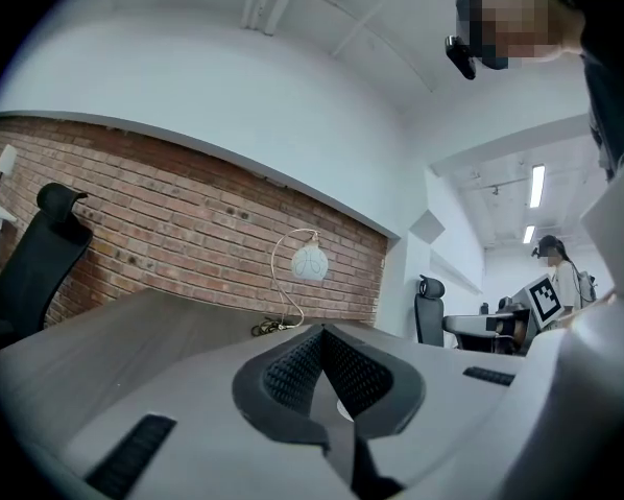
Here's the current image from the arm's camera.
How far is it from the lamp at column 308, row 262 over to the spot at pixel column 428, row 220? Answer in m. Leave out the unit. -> 1.090
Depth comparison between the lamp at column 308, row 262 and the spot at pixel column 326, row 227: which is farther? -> spot at pixel column 326, row 227
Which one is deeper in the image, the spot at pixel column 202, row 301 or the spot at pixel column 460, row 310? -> spot at pixel column 460, row 310
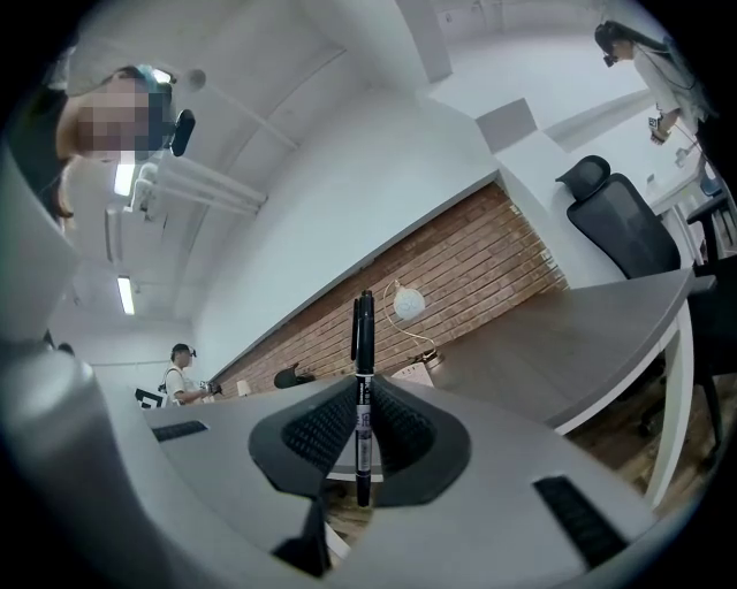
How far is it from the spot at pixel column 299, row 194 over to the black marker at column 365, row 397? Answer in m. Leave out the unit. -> 1.763
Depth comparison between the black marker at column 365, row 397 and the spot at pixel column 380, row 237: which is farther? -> spot at pixel column 380, row 237
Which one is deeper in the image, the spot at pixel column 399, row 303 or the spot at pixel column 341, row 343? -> spot at pixel column 341, row 343
